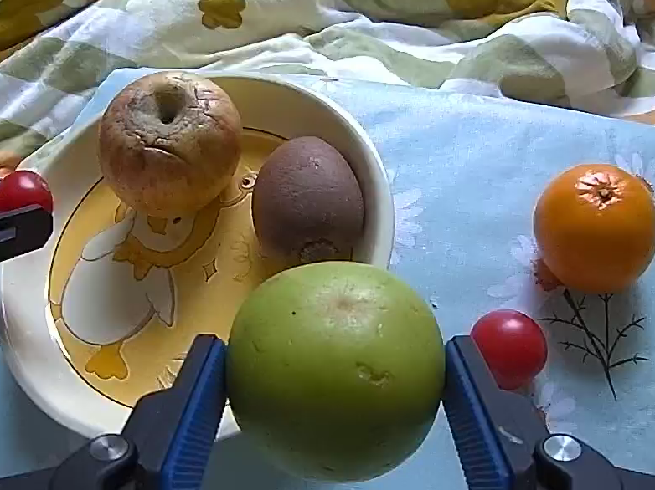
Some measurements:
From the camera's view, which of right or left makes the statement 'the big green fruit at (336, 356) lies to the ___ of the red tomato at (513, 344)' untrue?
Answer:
right
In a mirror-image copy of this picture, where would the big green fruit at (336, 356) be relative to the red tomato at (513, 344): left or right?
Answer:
right
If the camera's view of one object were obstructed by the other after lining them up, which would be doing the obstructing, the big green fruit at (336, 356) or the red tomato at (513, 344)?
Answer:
the big green fruit
